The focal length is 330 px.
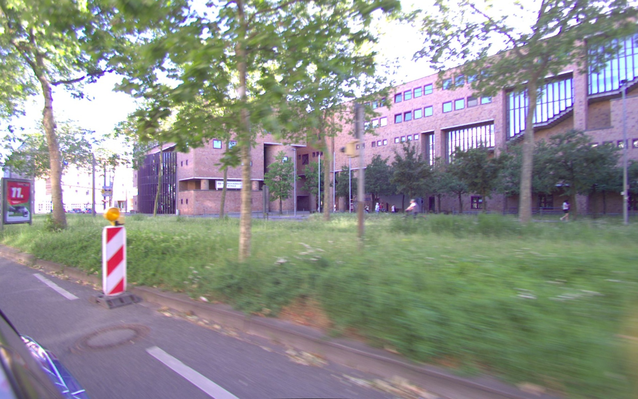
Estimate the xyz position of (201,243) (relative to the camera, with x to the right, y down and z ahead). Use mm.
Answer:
(-2386, 937, 7056)

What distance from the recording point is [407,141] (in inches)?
1116

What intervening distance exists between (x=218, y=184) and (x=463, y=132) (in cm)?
3991

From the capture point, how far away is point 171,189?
204ft

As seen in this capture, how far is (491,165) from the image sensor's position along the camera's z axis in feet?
77.1

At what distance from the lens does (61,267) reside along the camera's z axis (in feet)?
24.1

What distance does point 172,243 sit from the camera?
25.6 feet

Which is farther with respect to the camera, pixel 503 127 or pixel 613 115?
pixel 503 127

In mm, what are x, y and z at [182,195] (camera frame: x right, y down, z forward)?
(-23293, -443, 58853)

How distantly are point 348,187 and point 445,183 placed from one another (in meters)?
14.8

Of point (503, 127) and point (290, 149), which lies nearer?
point (503, 127)

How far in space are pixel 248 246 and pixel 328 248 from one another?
2.09 meters

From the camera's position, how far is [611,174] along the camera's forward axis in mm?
21551

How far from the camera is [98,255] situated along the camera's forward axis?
281 inches

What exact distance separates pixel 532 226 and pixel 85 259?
44.8 ft

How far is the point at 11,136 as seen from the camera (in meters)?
19.2

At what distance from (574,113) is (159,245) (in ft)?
149

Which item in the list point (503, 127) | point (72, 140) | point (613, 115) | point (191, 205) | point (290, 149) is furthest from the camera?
point (290, 149)

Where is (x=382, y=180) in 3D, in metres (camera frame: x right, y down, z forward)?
(8.55, -2.22, 41.44)

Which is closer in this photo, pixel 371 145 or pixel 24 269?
pixel 24 269

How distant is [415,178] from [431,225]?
1507cm

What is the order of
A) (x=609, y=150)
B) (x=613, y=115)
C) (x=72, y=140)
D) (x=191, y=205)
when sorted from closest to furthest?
(x=609, y=150) < (x=613, y=115) < (x=72, y=140) < (x=191, y=205)

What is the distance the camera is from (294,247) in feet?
27.4
